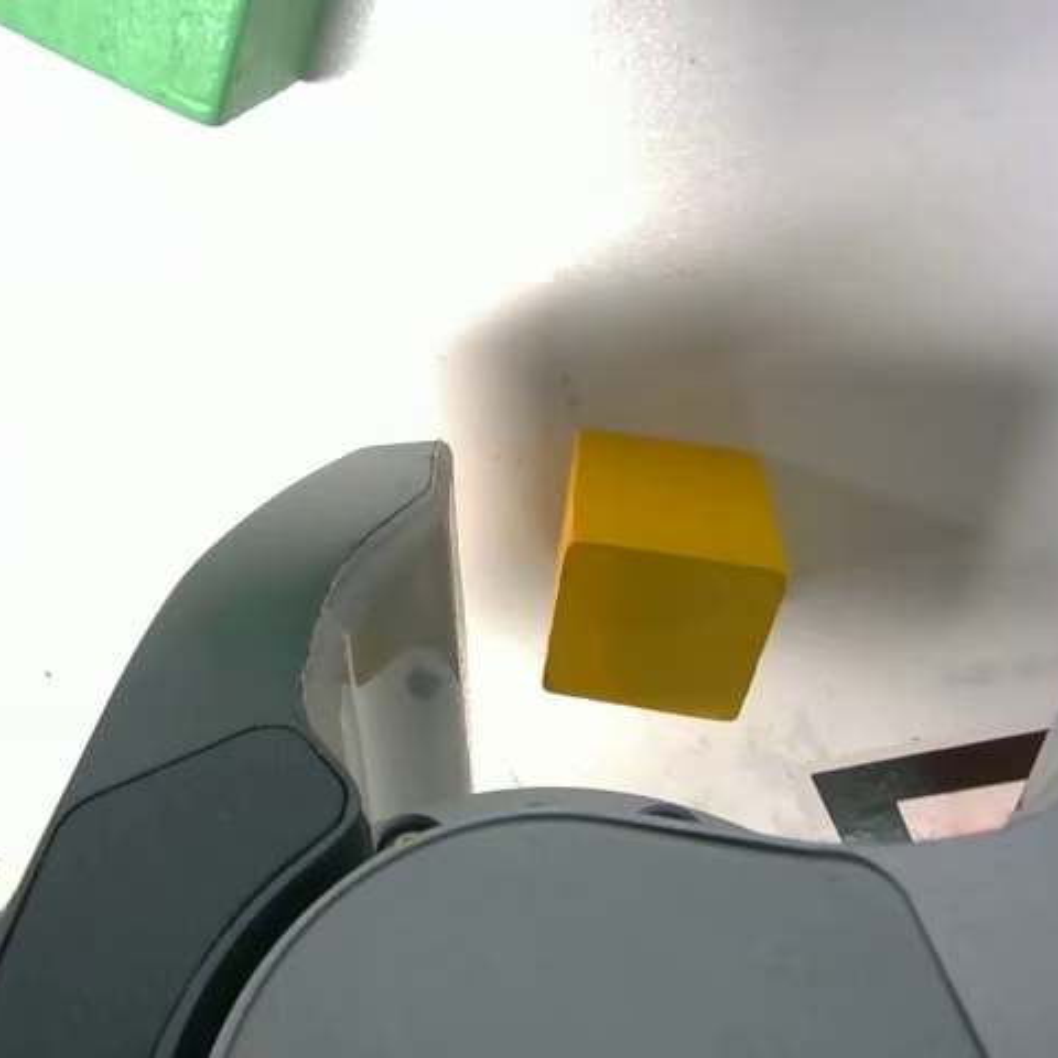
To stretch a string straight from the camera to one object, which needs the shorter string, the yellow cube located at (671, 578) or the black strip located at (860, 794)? the yellow cube
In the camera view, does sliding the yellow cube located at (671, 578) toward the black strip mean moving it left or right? right
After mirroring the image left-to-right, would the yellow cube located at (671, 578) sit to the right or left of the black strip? right
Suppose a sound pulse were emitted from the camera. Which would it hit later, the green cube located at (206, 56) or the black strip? the black strip
